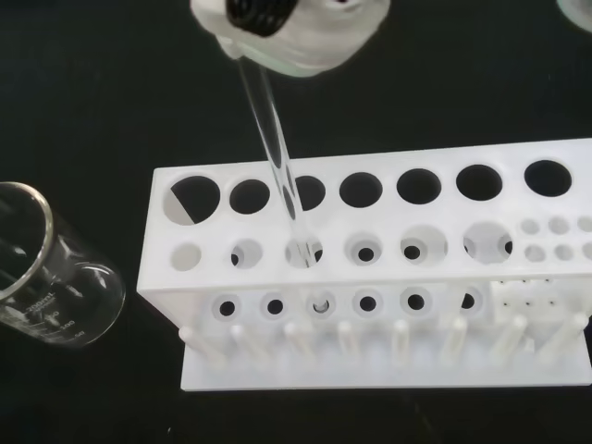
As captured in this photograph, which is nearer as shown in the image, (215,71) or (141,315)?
(141,315)

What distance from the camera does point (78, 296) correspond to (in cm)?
32.1

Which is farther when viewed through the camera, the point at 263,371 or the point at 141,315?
the point at 141,315

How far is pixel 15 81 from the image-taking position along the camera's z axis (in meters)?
0.472

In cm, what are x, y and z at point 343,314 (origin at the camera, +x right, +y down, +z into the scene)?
(2.7, 5.6, 34.4)

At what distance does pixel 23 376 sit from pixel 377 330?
0.222m

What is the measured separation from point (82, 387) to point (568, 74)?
1.274 ft

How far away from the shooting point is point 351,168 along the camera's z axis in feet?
0.955

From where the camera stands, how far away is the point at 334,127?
1.352 feet

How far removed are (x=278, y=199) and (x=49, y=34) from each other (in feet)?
1.069

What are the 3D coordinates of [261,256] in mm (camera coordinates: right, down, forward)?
(-19, 17, 287)

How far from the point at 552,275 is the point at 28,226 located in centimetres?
27.7

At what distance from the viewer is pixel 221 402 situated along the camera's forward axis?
333mm

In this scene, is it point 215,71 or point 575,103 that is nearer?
point 575,103

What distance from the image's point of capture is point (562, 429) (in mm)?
304

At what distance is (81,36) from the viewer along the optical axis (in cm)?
48.6

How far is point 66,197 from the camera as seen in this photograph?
16.28 inches

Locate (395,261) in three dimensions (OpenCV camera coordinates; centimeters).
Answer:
(4.5, 1.8, 26.4)

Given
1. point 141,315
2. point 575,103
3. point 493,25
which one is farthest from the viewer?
point 493,25

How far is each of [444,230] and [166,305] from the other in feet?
0.487

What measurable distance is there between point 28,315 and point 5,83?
0.257 m

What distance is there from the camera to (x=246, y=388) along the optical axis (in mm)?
332

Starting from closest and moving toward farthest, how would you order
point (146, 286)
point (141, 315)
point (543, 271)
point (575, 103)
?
point (543, 271) → point (146, 286) → point (141, 315) → point (575, 103)
